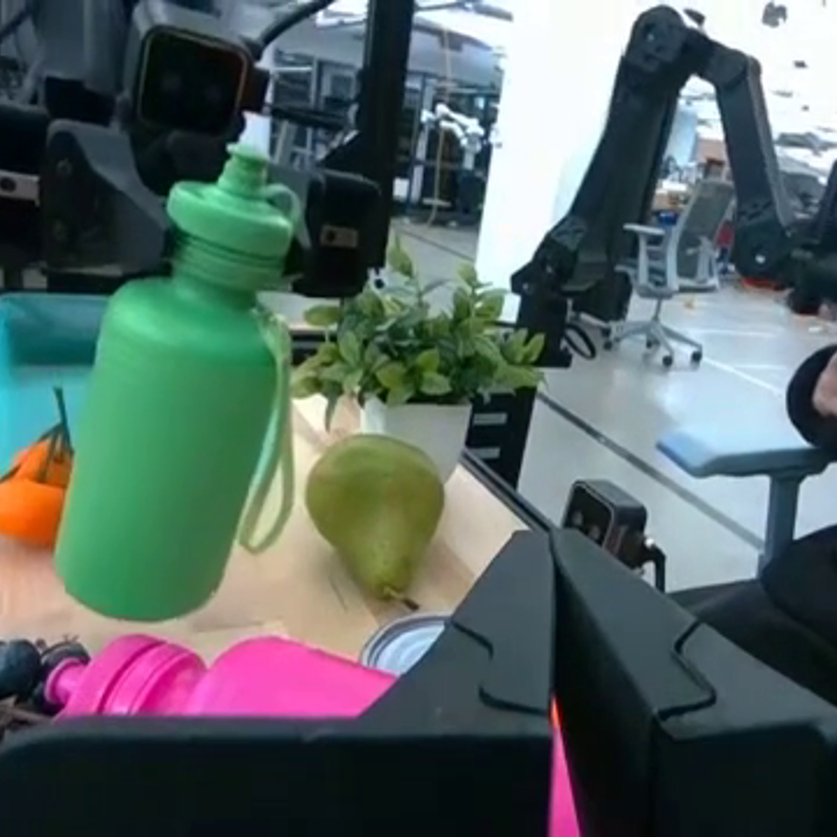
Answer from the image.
For alignment with the orange seen at 29,496, would you move the gripper left or right?
left
Along the approach direction, how far must the gripper still advance to reach the orange seen at 29,496 (m)? No need to be exact. Leave out the unit.
0.26
